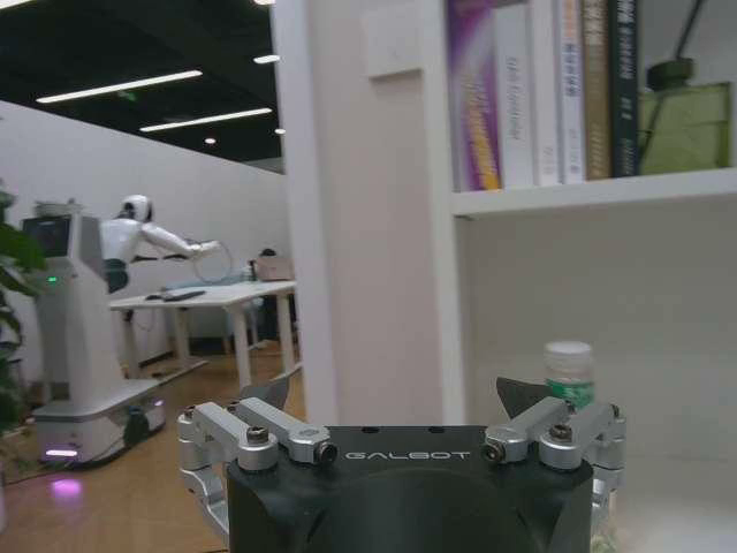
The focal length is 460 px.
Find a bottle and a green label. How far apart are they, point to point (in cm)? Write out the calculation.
Bottle: pixel (569, 360), depth ≈ 39.8 cm
Green label: pixel (579, 392), depth ≈ 39.9 cm
Difference across the image ≈ 3.0 cm
Depth difference = 39.9 − 39.8 = 0.1 cm
Total distance = √(difference across the image² + depth difference²) = √(3.0² + 0.1²) = 3.0 cm
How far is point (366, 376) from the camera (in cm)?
68.7
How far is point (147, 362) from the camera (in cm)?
384.6
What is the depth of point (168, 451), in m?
2.353
